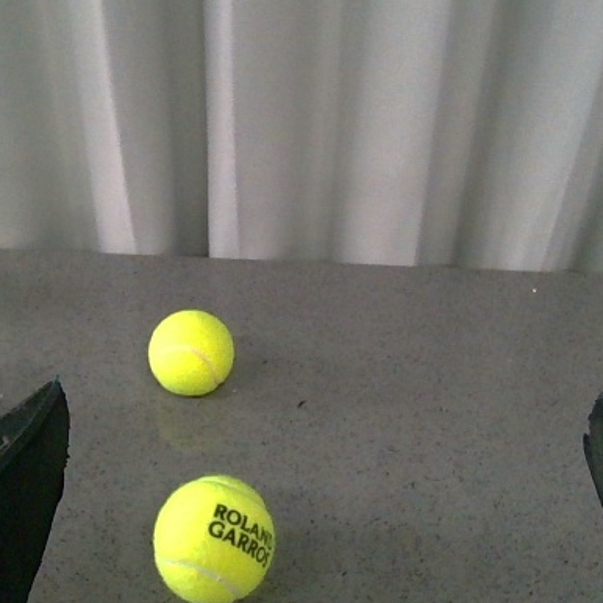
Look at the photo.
Q: would the lettered ball at (214, 533) be more than 80 mm across
Answer yes or no.
A: No.
